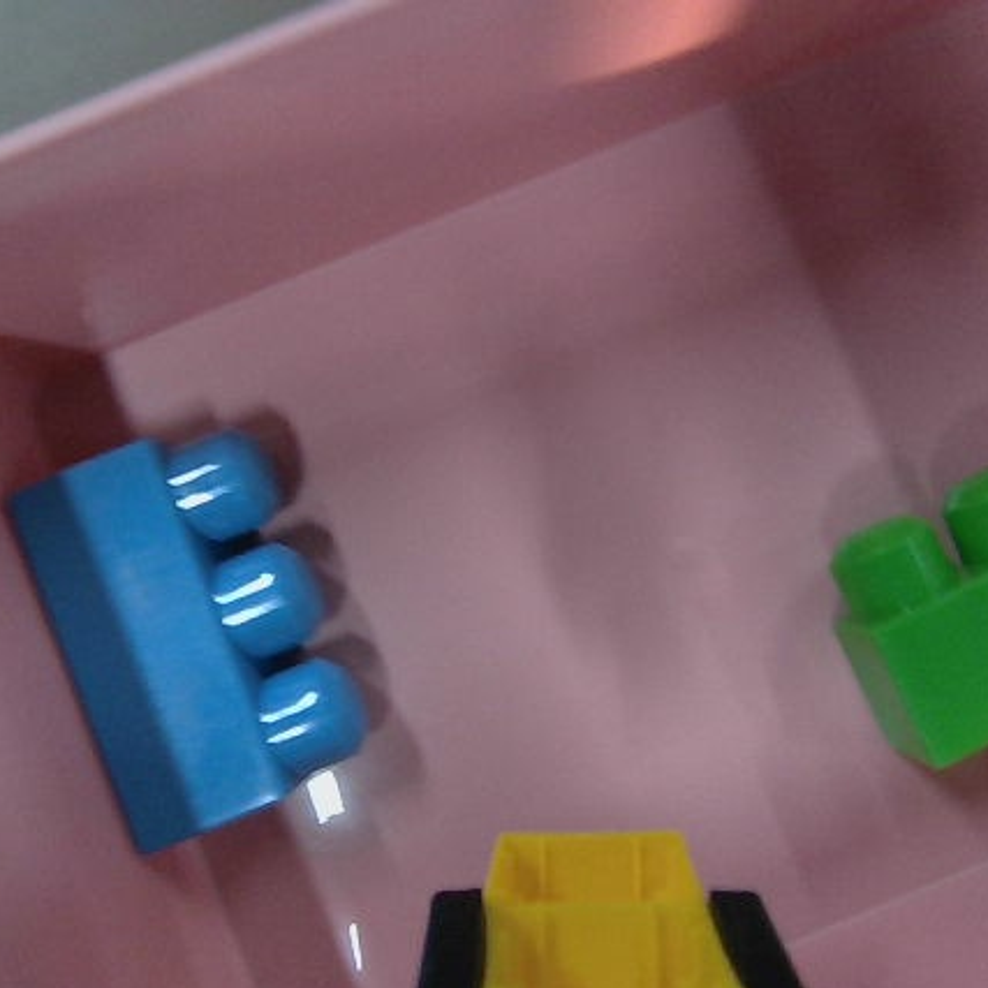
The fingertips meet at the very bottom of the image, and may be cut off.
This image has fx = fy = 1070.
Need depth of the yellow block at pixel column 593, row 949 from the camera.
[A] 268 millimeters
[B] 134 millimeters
B
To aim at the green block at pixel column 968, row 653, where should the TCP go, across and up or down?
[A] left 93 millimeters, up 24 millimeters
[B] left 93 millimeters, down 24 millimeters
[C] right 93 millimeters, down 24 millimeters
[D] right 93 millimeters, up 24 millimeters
D
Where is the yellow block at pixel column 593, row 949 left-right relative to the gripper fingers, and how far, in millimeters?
Left 4 millimeters.
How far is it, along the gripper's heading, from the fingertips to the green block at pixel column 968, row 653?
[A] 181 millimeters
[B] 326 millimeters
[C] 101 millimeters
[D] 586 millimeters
C
